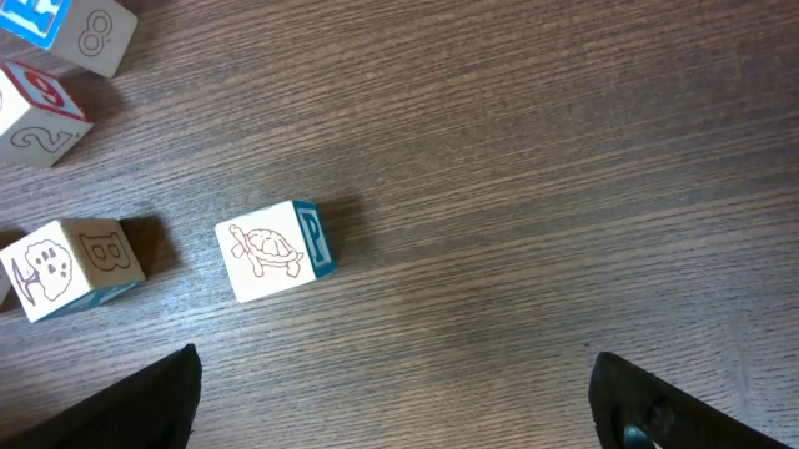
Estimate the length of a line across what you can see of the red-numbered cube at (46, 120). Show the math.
Physical size ≈ 4.0 cm
Opposite edges: (46, 74), (46, 167)
Size in the image = 167 − 74 = 93 px
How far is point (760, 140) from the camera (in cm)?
15.5
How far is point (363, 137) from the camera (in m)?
0.169
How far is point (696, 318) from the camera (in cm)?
15.7
